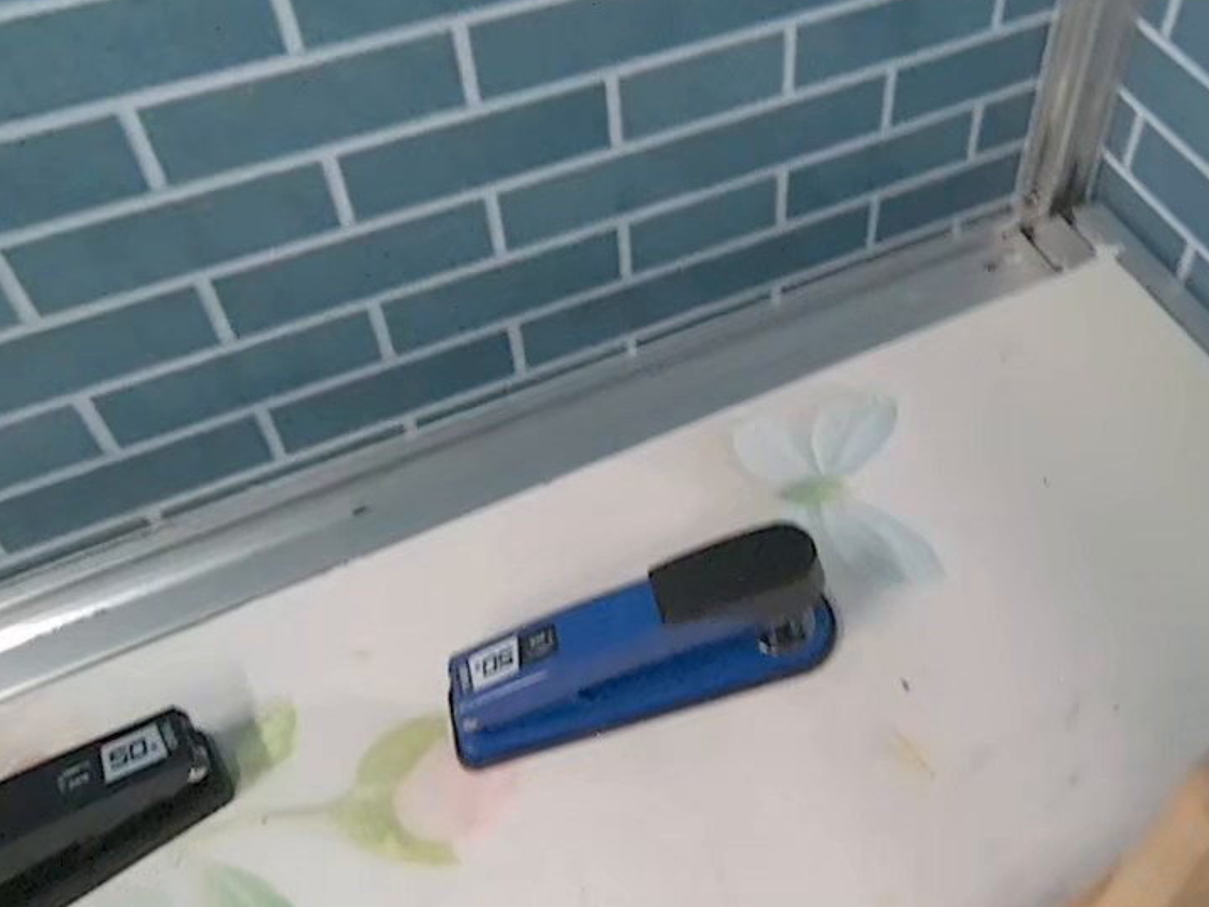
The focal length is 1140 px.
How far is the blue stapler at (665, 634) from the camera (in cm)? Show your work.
True span ≈ 14.5 cm
Endpoints: (451, 698), (823, 587)
Apparent span = √((823 - 451)² + (698 - 587)²) = 388 px
Depth = focal length × true span / apparent span = 1140 × 14.5 / 388 = 42.6 cm
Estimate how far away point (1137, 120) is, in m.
0.646
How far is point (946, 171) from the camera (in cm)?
67.3
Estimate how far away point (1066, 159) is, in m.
0.675
